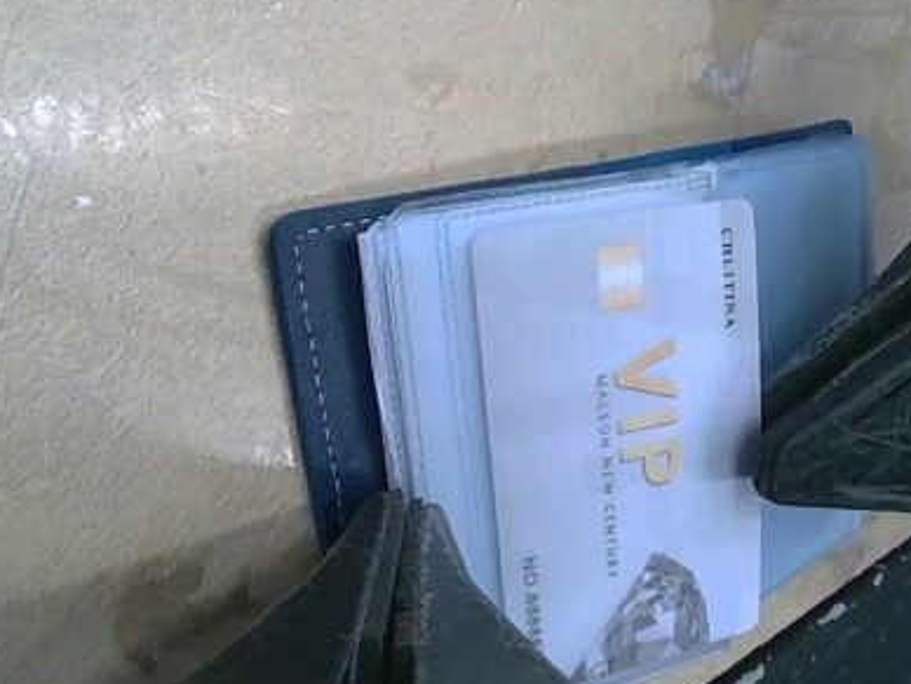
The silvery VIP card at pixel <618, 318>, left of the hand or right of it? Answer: Right
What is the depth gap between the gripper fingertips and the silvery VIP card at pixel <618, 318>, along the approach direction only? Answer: Roughly 3.0cm
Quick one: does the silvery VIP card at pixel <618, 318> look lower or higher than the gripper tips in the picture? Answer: Higher
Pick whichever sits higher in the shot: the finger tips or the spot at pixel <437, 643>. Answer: The finger tips
